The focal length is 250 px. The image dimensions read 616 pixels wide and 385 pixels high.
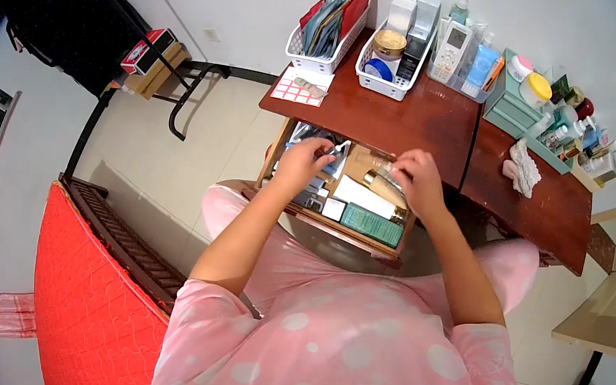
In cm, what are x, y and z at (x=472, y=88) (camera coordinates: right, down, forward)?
(37.8, -25.7, 44.3)

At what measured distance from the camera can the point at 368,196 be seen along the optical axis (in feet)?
1.801

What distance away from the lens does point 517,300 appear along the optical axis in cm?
36.6

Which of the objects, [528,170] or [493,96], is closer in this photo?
[528,170]

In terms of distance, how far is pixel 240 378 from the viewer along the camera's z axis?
18.5 cm

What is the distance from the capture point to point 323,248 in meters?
0.913

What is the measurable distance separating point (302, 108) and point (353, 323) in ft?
1.418

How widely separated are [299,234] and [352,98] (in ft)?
1.988

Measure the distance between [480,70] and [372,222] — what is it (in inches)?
17.35

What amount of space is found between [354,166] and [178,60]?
1.199 meters

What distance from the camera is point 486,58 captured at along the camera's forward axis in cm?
37.3

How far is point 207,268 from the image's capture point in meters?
0.356

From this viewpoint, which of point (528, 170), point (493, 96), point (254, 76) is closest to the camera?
point (528, 170)

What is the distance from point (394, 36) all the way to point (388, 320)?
532 millimetres

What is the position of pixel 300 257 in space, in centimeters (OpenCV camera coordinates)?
(-1.6, 14.1, 52.4)

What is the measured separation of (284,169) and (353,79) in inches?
11.19

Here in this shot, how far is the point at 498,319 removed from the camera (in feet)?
0.915

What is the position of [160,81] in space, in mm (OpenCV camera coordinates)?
(-825, -641, 1092)

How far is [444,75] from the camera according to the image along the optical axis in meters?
0.464

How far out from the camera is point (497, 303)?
0.289 m

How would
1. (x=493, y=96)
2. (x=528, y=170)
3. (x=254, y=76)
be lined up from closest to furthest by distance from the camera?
(x=528, y=170) < (x=493, y=96) < (x=254, y=76)
